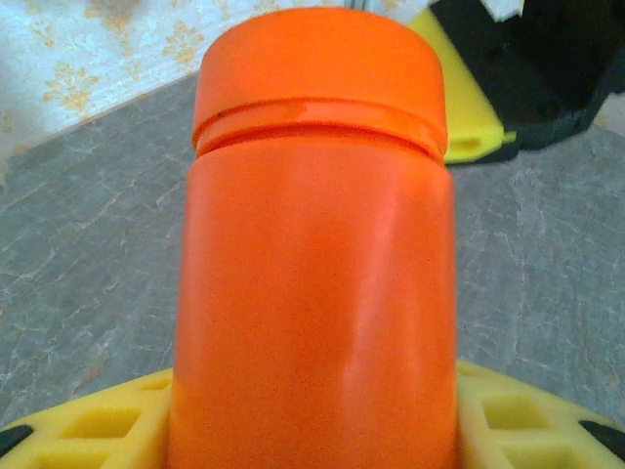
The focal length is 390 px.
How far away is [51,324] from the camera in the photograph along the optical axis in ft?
0.92

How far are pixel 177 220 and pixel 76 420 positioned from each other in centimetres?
30.0

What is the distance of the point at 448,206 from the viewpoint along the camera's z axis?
63mm

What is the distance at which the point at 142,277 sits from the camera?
310 millimetres

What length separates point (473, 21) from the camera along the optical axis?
129 mm

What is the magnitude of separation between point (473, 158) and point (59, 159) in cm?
40.1

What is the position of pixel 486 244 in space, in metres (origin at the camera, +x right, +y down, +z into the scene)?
(0.167, 0.009, 0.357)

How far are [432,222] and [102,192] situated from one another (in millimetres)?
373

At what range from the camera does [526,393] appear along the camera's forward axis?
0.07m

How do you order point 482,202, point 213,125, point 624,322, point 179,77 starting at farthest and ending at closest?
point 179,77 → point 482,202 → point 624,322 → point 213,125

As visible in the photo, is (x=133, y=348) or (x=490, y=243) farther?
(x=490, y=243)

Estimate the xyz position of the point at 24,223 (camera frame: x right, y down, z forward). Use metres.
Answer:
(-0.248, -0.011, 0.334)

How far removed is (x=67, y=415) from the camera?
6.4 cm

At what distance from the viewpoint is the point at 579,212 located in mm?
394

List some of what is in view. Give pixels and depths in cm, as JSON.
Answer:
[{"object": "bottle", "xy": [317, 294], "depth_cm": 5.3}]

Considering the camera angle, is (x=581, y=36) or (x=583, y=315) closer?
(x=581, y=36)

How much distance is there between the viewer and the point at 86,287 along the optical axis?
30.0 centimetres

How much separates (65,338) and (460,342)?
0.962ft
